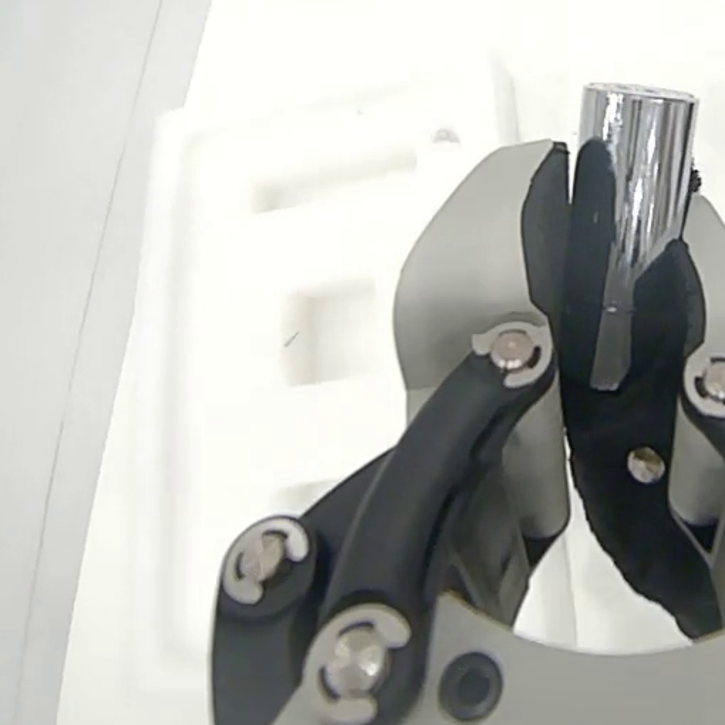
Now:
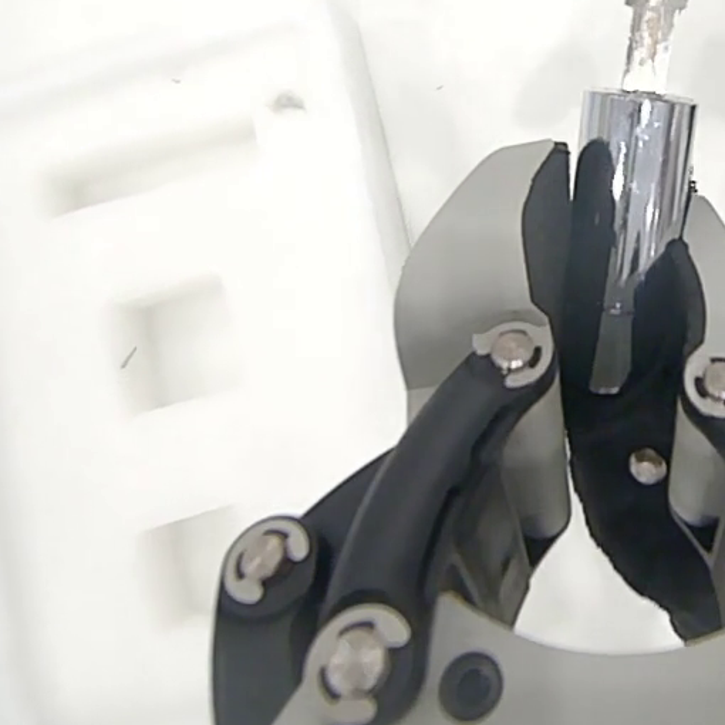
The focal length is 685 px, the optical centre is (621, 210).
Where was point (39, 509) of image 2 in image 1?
[202, 457]
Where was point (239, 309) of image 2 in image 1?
[385, 307]
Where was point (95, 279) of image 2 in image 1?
[277, 269]
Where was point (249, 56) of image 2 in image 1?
[421, 95]
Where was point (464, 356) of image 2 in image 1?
on the gripper
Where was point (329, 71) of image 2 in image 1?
[483, 112]
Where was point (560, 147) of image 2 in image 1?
on the gripper
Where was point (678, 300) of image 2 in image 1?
on the gripper
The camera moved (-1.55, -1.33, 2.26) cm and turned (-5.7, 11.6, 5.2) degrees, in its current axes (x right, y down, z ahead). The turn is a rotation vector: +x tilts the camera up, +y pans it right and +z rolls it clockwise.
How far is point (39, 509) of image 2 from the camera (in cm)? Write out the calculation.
Match in image 1: (202, 457)
Lens distortion: too large to triangulate
Depth ≈ 27.0 cm
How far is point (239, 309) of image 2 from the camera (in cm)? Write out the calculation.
Match in image 1: (385, 307)
Lens distortion: small
Corrected for the turn = (385, 307) rotated by (5.7, -11.6, -5.2) degrees = (228, 273)
Disparity in y = 273 - 309 = -36 px
Pixels from centre = 273 - 210 = 63 px
Depth = (focal length * move down - pixels from centre * move ahead) / disparity = (685 * (-1.33) - 63 * 2.26) / (-36) = (-911.05 - 142.38) / (-36) = -1053.43 / (-36) = 29.3 cm
